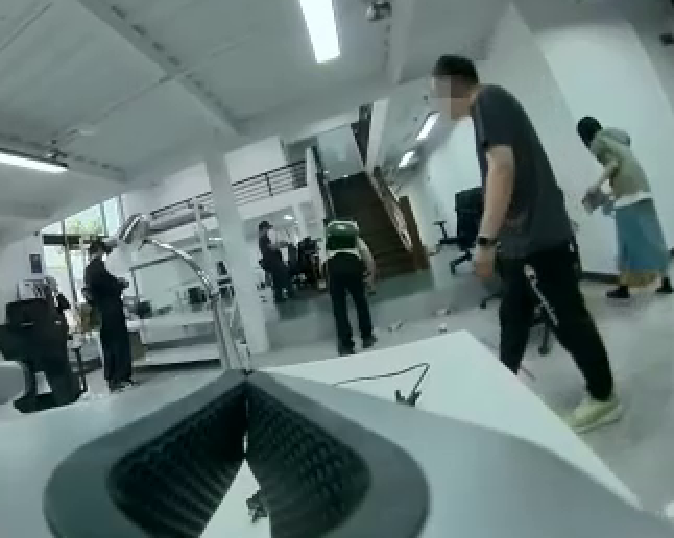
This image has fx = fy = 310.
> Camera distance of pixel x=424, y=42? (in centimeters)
287.0 cm
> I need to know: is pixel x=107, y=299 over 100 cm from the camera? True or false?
True
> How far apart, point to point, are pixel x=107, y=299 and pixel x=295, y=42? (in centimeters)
315.5 cm
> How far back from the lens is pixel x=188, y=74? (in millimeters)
2205 mm
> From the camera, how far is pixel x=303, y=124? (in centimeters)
349.0 cm
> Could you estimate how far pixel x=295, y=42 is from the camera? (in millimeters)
2334 mm
